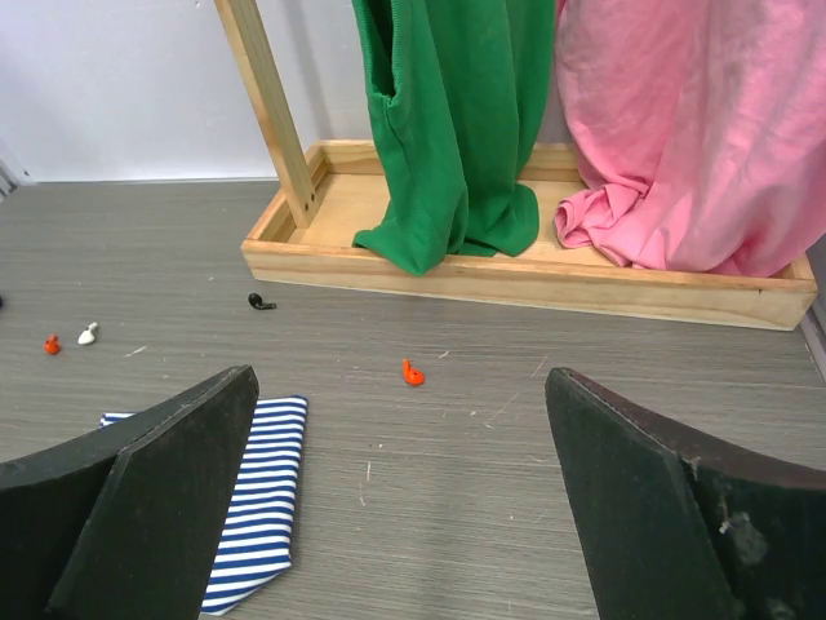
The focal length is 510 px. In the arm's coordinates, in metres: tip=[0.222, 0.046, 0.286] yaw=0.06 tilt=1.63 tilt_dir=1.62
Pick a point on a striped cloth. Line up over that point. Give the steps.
Striped cloth: pixel (253, 549)
Where the gripper would land: (454, 616)
Error right in the picture ~ -0.145 m
Error up in the picture ~ 0.043 m
Picture right, in the arm's axes = (cos(yaw), sin(yaw)) = (cos(0.06), sin(0.06)) = (0.998, 0.060)
Picture up, in the arm's axes = (-sin(yaw), cos(yaw)) = (-0.060, 0.998)
Move = error right * picture right + error up * picture up = -0.145 * (0.998, 0.060) + 0.043 * (-0.060, 0.998) = (-0.147, 0.034) m
Target = tip + move = (0.222, 0.046) + (-0.147, 0.034) = (0.075, 0.080) m
Distance to move = sqrt((-0.147)**2 + 0.034**2) = 0.151 m
Lined up before moving (within 0.02 m)? 0.151 >= 0.02, so no
